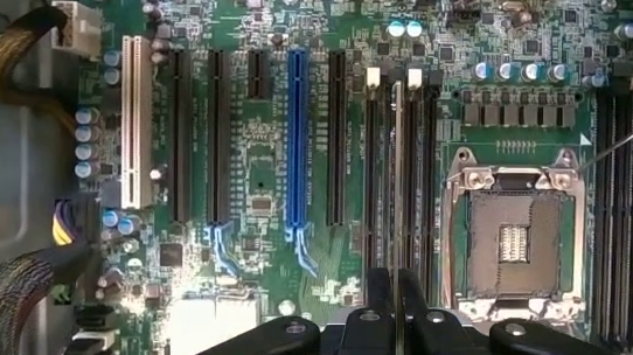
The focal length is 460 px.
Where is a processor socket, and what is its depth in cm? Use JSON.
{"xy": [516, 236], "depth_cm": 24.5}
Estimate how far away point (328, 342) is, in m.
0.103
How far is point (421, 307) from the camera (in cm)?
11.8
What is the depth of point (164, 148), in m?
0.241
